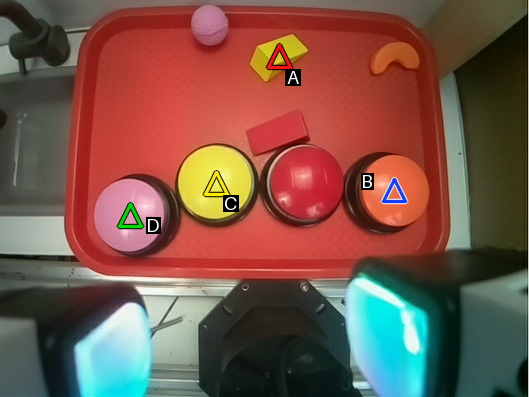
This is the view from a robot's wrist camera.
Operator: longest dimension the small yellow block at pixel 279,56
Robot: ~6.3 cm
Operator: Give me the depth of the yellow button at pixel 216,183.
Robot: ~26.3 cm
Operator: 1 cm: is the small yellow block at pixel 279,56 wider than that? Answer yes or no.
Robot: yes
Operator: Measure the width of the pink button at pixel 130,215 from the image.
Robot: ~7.1 cm
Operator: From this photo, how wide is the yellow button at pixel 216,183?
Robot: ~7.9 cm
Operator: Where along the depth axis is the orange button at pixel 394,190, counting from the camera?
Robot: ~26.8 cm
